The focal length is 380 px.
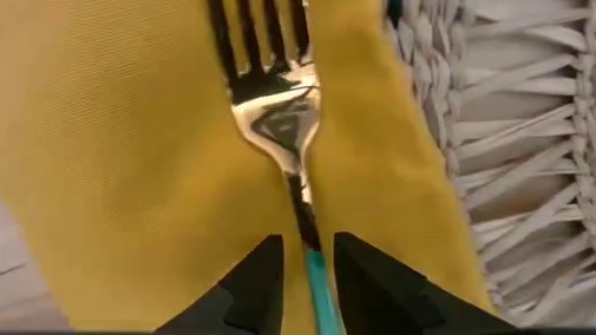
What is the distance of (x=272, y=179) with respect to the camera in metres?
0.113

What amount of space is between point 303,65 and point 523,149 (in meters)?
0.070

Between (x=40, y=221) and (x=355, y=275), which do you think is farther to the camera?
(x=40, y=221)

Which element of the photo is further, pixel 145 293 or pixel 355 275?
pixel 145 293

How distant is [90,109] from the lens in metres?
0.104

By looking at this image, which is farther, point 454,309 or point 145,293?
point 145,293

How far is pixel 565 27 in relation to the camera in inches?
4.40

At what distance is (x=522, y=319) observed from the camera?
0.128m

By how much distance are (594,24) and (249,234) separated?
113 mm

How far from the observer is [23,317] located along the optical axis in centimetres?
13.0

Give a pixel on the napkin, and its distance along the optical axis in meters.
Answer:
[118, 145], 0.107 meters

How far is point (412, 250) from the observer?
114 mm

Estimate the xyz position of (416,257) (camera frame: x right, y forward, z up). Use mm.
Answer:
(35, 115, -27)

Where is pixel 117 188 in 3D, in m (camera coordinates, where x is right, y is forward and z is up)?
(-0.053, 0.109, -0.006)

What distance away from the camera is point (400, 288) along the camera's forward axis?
71mm

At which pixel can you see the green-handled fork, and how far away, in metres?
(277, 109), 0.110 metres

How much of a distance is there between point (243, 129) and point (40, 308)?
0.329 feet

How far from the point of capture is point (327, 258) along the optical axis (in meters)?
0.115

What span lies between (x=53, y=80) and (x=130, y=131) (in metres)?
0.025
